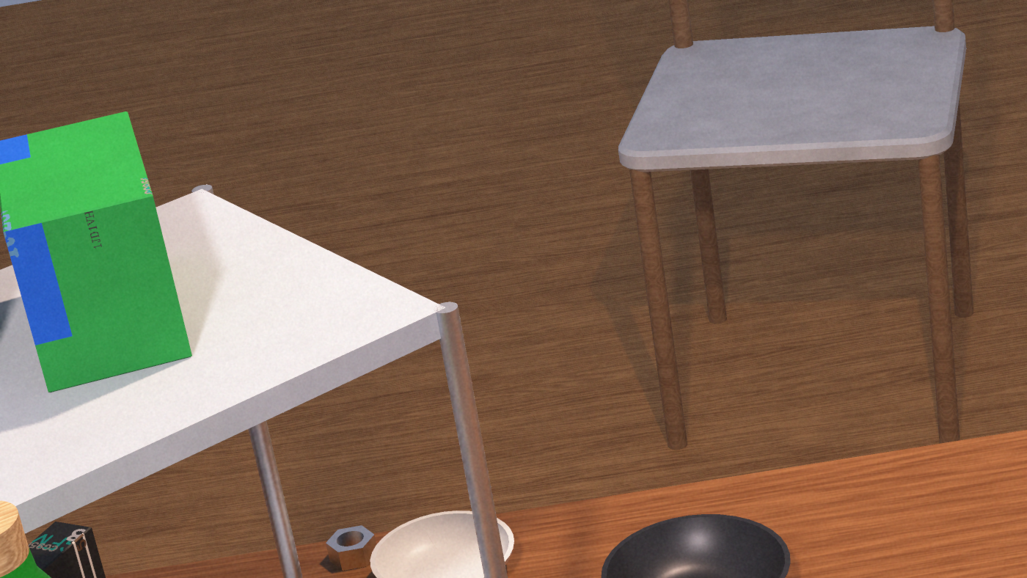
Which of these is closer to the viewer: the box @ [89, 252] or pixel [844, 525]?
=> The box @ [89, 252].
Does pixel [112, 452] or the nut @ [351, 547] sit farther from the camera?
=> The nut @ [351, 547].
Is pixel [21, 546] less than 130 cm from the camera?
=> Yes.
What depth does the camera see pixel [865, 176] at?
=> Around 378 cm.
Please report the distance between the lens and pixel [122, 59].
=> Around 502 cm.
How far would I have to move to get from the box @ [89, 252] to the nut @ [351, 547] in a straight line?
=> Around 40 cm.
